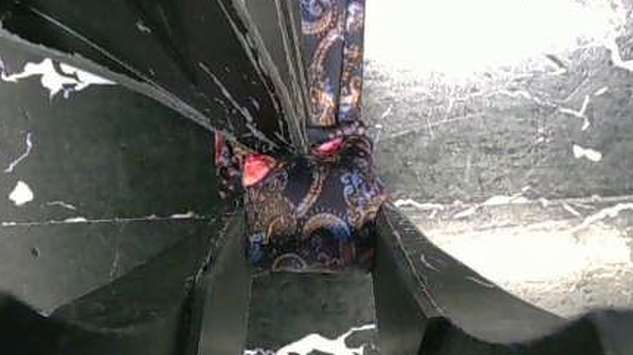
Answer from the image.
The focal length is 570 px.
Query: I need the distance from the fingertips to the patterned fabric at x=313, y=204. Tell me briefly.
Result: roughly 14 mm
